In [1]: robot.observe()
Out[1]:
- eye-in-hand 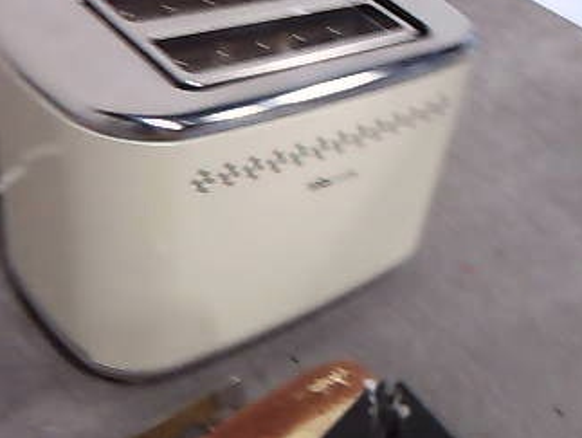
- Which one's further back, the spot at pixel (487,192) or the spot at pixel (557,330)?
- the spot at pixel (487,192)
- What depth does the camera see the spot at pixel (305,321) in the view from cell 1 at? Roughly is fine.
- 0.52 meters
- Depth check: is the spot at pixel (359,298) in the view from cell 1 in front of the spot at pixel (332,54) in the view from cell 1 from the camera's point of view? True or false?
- false
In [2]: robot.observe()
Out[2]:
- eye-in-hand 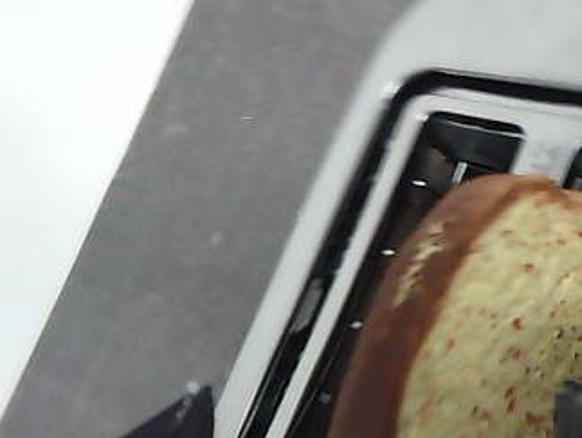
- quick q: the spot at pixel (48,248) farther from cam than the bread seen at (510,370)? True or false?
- true
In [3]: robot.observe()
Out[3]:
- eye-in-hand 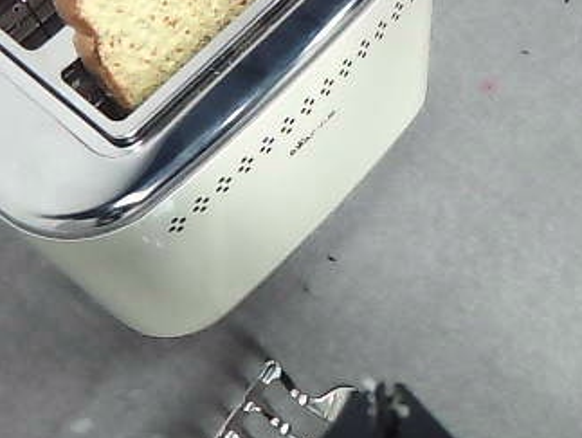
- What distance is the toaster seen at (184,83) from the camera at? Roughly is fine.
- 0.35 meters
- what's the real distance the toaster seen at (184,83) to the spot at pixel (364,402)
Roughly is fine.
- 0.25 meters
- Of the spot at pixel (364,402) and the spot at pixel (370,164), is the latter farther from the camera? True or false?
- true
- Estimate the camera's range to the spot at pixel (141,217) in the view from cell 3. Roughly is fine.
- 0.35 meters
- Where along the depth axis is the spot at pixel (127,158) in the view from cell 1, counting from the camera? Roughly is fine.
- 0.36 meters
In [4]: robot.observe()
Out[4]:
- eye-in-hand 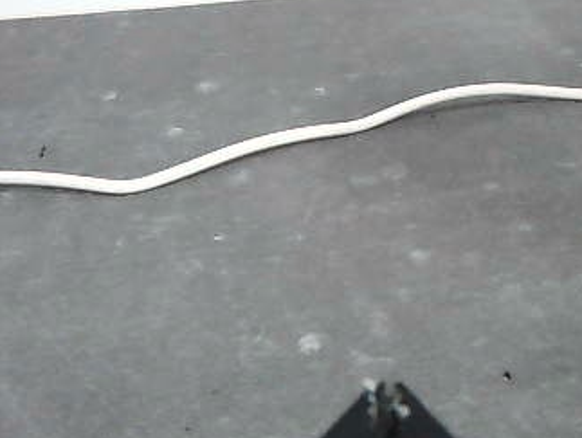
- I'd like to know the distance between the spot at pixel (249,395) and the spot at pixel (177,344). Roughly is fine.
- 0.04 meters
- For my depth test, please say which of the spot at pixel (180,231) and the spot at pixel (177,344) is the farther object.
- the spot at pixel (180,231)
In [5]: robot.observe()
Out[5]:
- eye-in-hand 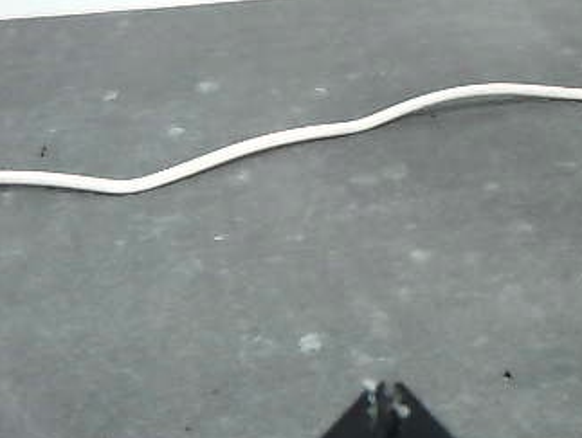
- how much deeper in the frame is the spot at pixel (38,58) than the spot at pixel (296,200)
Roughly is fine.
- 0.22 meters
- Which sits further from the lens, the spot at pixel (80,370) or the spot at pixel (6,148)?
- the spot at pixel (6,148)
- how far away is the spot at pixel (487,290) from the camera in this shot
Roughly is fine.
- 0.34 meters
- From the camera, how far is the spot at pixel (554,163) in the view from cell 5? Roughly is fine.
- 0.43 meters
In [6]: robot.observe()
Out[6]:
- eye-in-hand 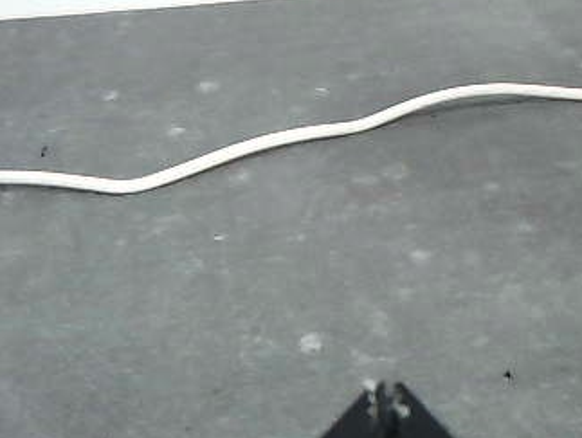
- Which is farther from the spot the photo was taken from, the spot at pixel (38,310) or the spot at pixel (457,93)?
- the spot at pixel (457,93)
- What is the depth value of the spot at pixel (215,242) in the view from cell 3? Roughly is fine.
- 0.41 meters
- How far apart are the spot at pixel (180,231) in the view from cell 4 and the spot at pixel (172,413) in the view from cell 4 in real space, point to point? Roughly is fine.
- 0.13 meters
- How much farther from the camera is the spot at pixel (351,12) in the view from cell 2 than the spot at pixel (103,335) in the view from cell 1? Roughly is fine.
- 0.13 meters
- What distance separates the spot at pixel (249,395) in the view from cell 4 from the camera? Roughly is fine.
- 0.31 meters
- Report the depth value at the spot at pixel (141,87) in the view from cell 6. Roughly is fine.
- 0.58 meters
